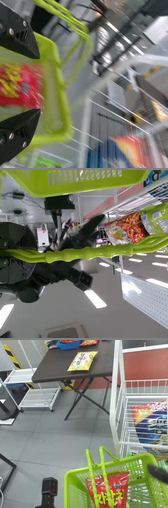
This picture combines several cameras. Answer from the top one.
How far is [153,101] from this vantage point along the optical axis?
106.2 cm

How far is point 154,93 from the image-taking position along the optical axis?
1.309 m

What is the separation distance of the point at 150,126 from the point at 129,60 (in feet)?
0.872

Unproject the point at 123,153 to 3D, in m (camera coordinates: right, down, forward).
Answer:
(0.101, 0.180, 0.353)

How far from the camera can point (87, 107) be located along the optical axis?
33.0 cm

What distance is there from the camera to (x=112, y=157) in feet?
1.144

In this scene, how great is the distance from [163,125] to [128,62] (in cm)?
25.6

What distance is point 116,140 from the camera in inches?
14.86

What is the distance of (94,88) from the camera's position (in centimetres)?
34.1

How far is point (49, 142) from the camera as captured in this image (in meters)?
0.265

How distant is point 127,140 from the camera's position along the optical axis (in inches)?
14.96

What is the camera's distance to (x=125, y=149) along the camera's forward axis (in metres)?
0.359

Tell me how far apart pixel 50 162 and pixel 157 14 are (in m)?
1.882

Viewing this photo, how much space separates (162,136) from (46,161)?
2.375 ft

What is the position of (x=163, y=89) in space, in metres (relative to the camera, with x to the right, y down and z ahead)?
(1.027, 0.070, 1.722)

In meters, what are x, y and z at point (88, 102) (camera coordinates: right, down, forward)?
(0.010, 0.046, 0.346)
